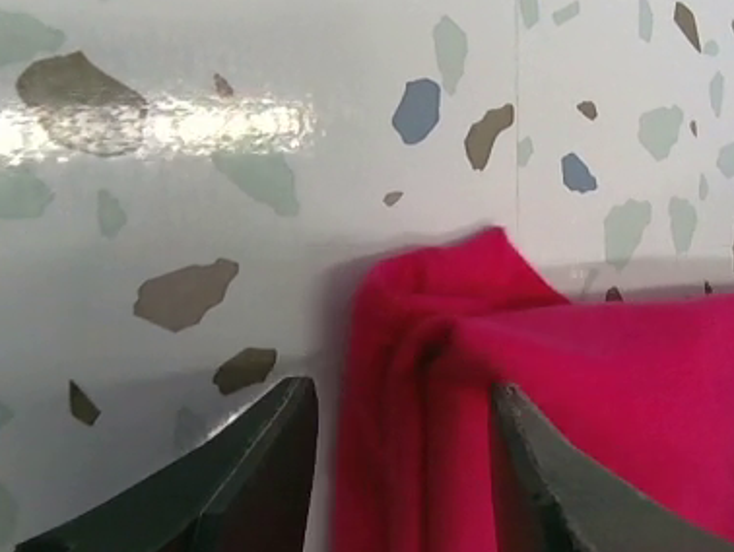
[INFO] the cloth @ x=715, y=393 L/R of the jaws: Right.
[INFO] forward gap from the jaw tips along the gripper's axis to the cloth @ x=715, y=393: 3.9 cm.
